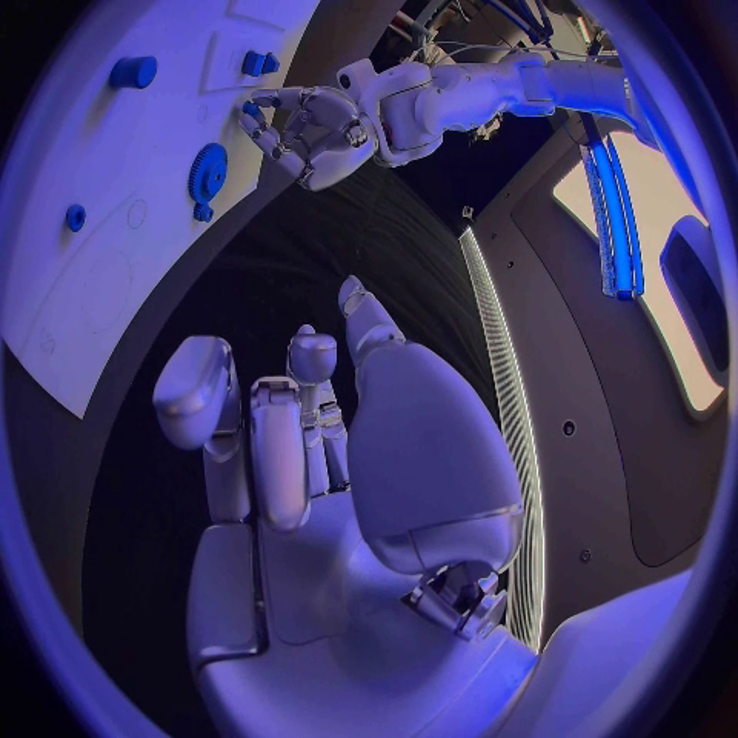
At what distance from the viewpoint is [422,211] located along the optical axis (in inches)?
81.01

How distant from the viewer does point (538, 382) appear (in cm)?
129.5

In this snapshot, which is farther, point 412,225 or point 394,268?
point 412,225

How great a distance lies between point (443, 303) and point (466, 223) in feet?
5.896

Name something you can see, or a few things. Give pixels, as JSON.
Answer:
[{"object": "gear", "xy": [203, 171]}]

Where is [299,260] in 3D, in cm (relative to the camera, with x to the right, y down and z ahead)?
(-27.4, -36.8, 80.8)

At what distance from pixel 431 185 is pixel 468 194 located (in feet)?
1.753

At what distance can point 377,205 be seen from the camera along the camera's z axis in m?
1.436

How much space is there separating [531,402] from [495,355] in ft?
1.800

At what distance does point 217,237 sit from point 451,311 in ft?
5.432

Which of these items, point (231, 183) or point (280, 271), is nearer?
point (231, 183)

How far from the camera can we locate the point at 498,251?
193.8 cm

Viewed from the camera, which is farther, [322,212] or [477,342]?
[477,342]

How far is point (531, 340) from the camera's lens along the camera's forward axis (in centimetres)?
143.0

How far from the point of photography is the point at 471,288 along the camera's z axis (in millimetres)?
2210

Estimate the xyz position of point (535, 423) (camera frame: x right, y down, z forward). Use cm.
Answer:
(133.8, 34.4, 124.4)

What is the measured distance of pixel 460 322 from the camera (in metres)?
1.643

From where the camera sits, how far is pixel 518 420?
54.46 inches
